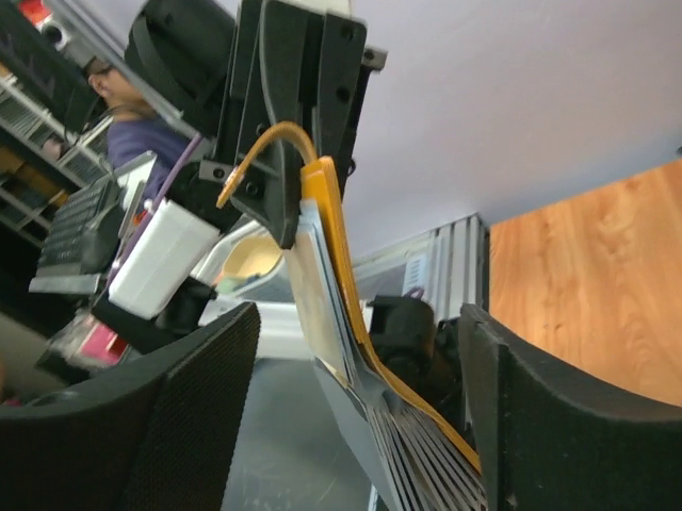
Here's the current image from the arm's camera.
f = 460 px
deeper object, point (546,80) vs point (259,408): Point (259,408)
farther object (point (275,169) | point (610,175)): Point (610,175)
point (223,345) depth value: 12 cm
point (44,67) range from camera: 60 cm
point (467,268) depth value: 68 cm
measured distance point (610,175) to point (546,80): 18 cm
